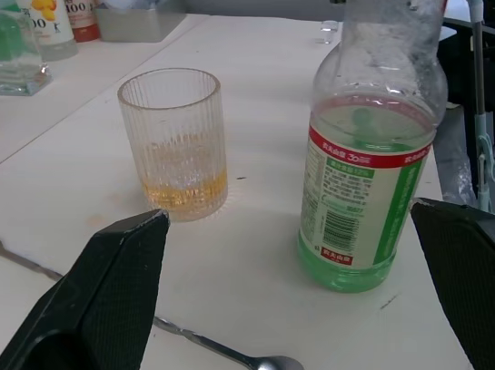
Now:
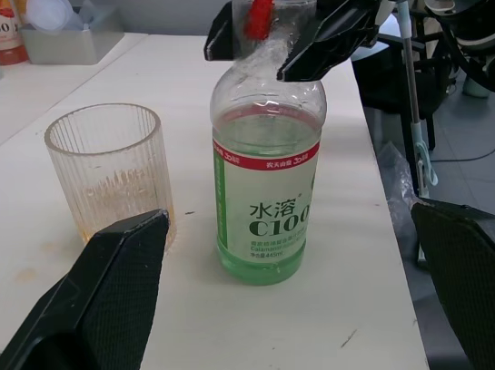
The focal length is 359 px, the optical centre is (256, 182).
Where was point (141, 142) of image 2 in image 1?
[202, 101]
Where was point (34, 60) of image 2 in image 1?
[106, 37]
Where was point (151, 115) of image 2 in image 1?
[211, 78]
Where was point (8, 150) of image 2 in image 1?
[81, 116]
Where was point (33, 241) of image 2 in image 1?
[101, 193]
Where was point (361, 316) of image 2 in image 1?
[403, 284]
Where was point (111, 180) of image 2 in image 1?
[173, 134]
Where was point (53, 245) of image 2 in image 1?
[117, 198]
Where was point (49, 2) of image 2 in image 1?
out of view
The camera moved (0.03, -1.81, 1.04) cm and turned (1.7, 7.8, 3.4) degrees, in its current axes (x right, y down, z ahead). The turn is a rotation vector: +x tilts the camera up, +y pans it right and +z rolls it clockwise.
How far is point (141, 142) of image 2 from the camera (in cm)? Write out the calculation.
Match in image 1: (202, 101)
Lens distortion: small
Without the rotation = (202, 101) rotated by (-1.7, -7.8, -3.4) degrees = (147, 115)
Parallax in y = 115 − 142 = -27 px
Pixels from centre = 115 − 182 = -67 px
Depth = (focal length × move down − pixels from centre × move ahead) / parallax = (359 × (-1.81) − (-67) × 1.04) / (-27) = (-649.79 − (-69.68)) / (-27) = -580.11 / (-27) = 21.5 cm
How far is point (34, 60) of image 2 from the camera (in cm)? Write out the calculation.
Match in image 1: (106, 37)
Lens distortion: small
Without the rotation = (106, 37) rotated by (-1.7, -7.8, -3.4) degrees = (38, 51)
Parallax in y = 51 − 60 = -9 px, too small to triangulate
Depth by eye ≈ 55.3 cm
